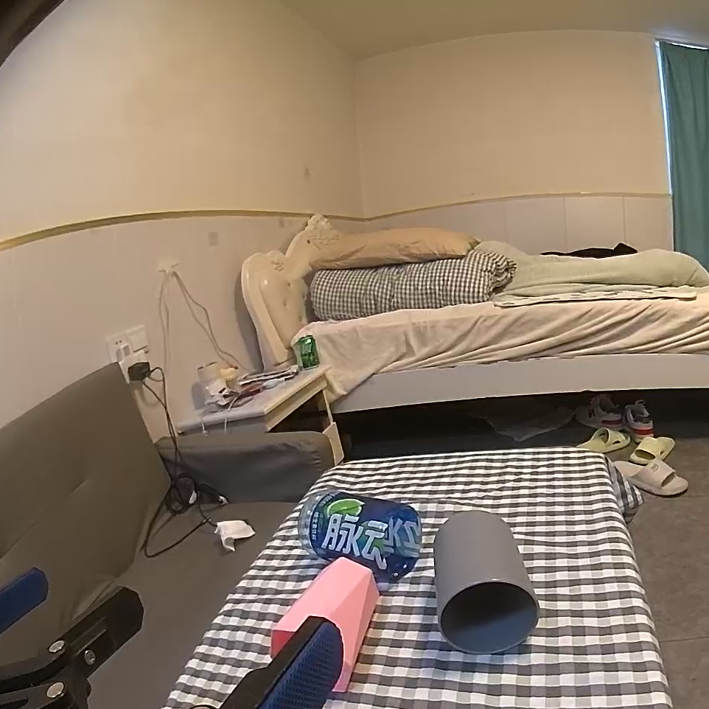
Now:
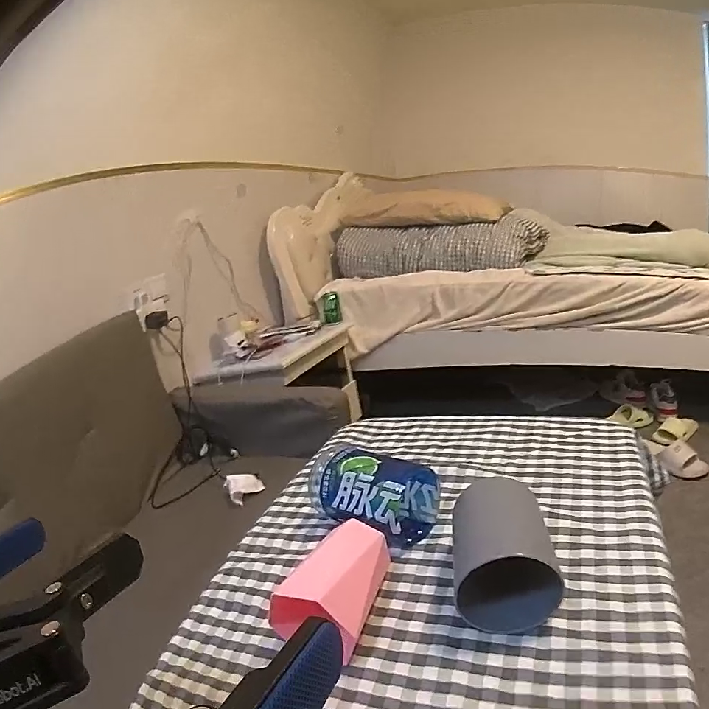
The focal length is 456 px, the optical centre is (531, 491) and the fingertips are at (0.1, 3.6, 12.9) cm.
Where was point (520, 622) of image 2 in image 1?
[501, 642]
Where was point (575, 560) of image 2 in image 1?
[550, 582]
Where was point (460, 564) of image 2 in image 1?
[442, 593]
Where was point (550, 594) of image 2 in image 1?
[527, 615]
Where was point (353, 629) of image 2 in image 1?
[348, 659]
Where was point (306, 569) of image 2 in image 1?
[301, 606]
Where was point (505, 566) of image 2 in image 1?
[482, 591]
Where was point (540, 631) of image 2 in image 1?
[520, 649]
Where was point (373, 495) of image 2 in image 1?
[359, 534]
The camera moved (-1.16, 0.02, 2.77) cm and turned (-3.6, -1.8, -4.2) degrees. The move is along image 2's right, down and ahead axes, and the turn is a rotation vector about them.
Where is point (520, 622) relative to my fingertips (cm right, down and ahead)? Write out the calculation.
In image 1: (501, 642)
Lens distortion: too large to triangulate
Depth by eye ~ 29.8 cm
Right of the camera ~ -0.7 cm
Down from the camera ~ 8.8 cm
From the fingertips = (right, down, depth) - fingertips = (-0.7, 8.8, 29.8) - (0.1, 3.6, 12.9) = (-0.8, 5.2, 16.9) cm
Between the fingers? no
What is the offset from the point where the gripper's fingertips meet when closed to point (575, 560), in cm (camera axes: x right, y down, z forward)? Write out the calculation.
In image 1: (550, 582)
Lens distortion: small
With the camera's turn undone = (550, 582) rotated by (3.6, 1.8, 4.2) degrees = (558, 554)
Parallax in x = 558 - 575 = -17 px
Pixels from centre = 558 - 531 = 27 px
Depth = (focal length * move right - pixels from centre * move ahead) / parallax = (456 * (-1.16) - 27 * 2.77) / (-17) = (-528.96 - 74.79) / (-17) = -603.75 / (-17) = 35.5 cm
Right of the camera = (x - centre x) * depth / focal length = (575 - 531) * 35.5 / 456 = 3.4 cm
Down from the camera = (y - centre y) * depth / focal length = (560 - 491) * 35.5 / 456 = 5.4 cm
From the fingertips = (right, down, depth) - fingertips = (3.4, 5.4, 35.5) - (0.1, 3.6, 12.9) = (3.3, 1.8, 22.6) cm
Between the fingers? no
